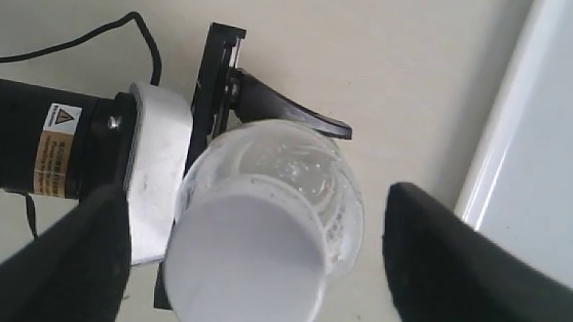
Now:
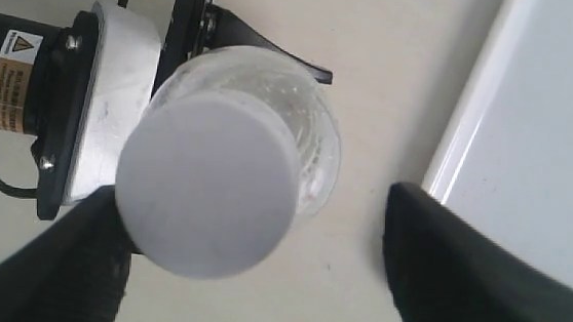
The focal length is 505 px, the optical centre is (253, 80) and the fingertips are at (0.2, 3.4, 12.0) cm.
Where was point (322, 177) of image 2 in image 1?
[349, 242]
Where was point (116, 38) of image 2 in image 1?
[153, 118]
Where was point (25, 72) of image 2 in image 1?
[66, 142]
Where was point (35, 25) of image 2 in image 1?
[74, 96]
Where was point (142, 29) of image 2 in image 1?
[175, 106]
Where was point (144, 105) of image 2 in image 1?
[179, 176]
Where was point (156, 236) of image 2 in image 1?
[200, 318]
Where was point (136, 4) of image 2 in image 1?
[166, 76]
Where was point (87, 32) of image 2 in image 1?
[127, 114]
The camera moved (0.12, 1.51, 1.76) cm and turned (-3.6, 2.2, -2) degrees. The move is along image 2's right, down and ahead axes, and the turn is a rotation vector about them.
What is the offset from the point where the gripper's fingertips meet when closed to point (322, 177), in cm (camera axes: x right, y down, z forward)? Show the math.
Same point in image 1: (349, 242)
Lens distortion: small
Without the rotation = (349, 242) rotated by (3.6, -2.2, 2) degrees = (322, 210)
Shift in y = 210 - 177 = 33 px
Pixels from centre = 210 - 80 = 130 px
Depth = (focal length × move down - pixels from centre × move ahead) / shift = (505 × 1.51 - 130 × 1.76) / 33 = (762.55 - 228.8) / 33 = 533.75 / 33 = 16.2 cm
Right of the camera = (x - centre x) × depth / focal length = (322 - 253) × 16.2 / 505 = 2.2 cm
Down from the camera = (y - centre y) × depth / focal length = (177 - 80) × 16.2 / 505 = 3.1 cm
From the fingertips = (right, down, depth) - fingertips = (2.2, 3.1, 16.2) - (0.2, 3.4, 12.0) = (2.0, -0.3, 4.2) cm
Between the fingers? no
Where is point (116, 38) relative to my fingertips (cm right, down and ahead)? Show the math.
Same point in image 1: (153, 118)
Lens distortion: small
Without the rotation = (153, 118) rotated by (3.6, -2.2, 2) degrees = (132, 83)
Shift in y = 83 - 38 = 45 px
Pixels from centre = 83 - 80 = 3 px
Depth = (focal length × move down - pixels from centre × move ahead) / shift = (505 × 1.51 - 3 × 1.76) / 45 = (762.55 - 5.28) / 45 = 757.27 / 45 = 16.8 cm
Right of the camera = (x - centre x) × depth / focal length = (116 - 253) × 16.8 / 505 = -4.6 cm
Down from the camera = (y - centre y) × depth / focal length = (38 - 80) × 16.8 / 505 = -1.4 cm
From the fingertips = (right, down, depth) - fingertips = (-4.6, -1.4, 16.8) - (0.2, 3.4, 12.0) = (-4.8, -4.8, 4.8) cm
Between the fingers? no
